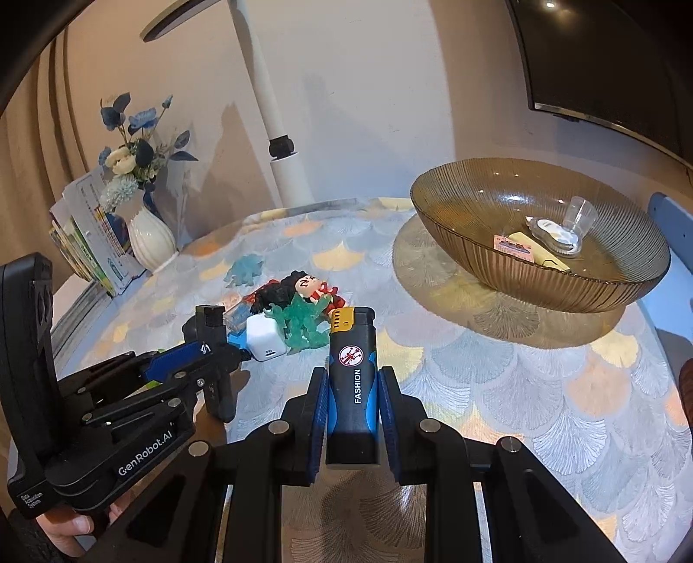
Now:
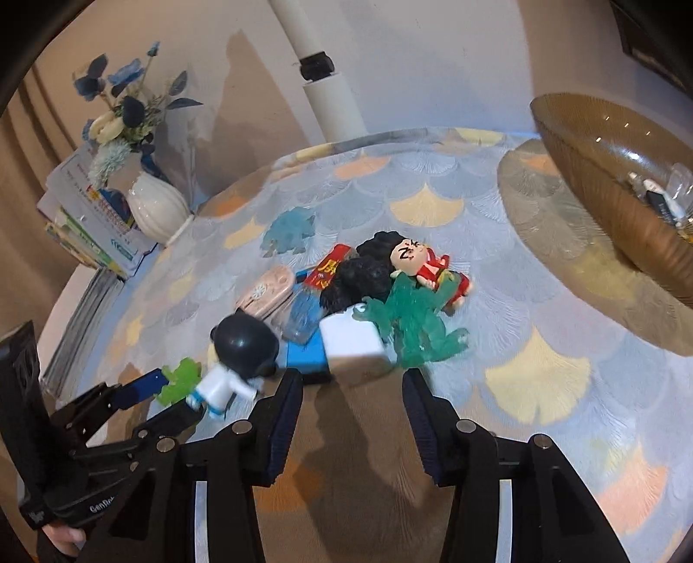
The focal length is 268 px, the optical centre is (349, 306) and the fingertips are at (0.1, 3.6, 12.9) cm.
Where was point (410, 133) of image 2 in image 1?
[343, 202]
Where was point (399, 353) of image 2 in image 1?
[287, 339]
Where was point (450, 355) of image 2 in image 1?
[320, 342]
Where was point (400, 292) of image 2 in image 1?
[294, 303]
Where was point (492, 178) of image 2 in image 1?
[392, 235]
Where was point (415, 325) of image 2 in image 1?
[298, 322]
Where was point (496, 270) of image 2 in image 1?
[368, 296]
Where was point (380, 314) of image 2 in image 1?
[279, 315]
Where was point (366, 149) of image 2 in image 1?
[309, 214]
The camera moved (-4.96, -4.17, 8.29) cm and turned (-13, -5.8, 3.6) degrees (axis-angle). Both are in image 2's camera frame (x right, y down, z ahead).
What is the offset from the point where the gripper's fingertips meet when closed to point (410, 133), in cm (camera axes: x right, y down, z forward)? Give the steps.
In image 1: (343, 202)
Lens distortion: too large to triangulate
Depth ≈ 23.5 cm
Right of the camera ≈ 6.5 cm
Down from the camera ≈ -18.3 cm
From the fingertips = (right, down, depth) - fingertips = (6.5, -18.3, 23.5) - (0.1, 3.6, 12.9) = (6.4, -21.9, 10.6) cm
Between the fingers? no
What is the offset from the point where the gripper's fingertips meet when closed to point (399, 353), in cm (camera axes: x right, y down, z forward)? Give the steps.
In image 1: (287, 339)
Lens distortion: small
Corrected for the turn = (287, 339) rotated by (13, 5.8, -3.6) degrees = (316, 281)
Disparity in x = 316 - 399 = -83 px
Pixels from centre = 316 - 349 = -33 px
Depth = (focal length · move right - pixels from centre · move ahead) / disparity = (268 · (-4.96) - (-33) · 8.29) / (-83) = (-1329.28 - (-273.57)) / (-83) = -1055.71 / (-83) = 12.7 cm
Right of the camera = (x - centre x) · depth / focal length = (399 - 349) · 12.7 / 268 = 2.4 cm
Down from the camera = (y - centre y) · depth / focal length = (353 - 306) · 12.7 / 268 = 2.2 cm
From the fingertips = (right, down, depth) - fingertips = (2.4, 2.2, 12.7) - (0.1, 3.6, 12.9) = (2.3, -1.4, -0.2) cm
Between the fingers? maybe
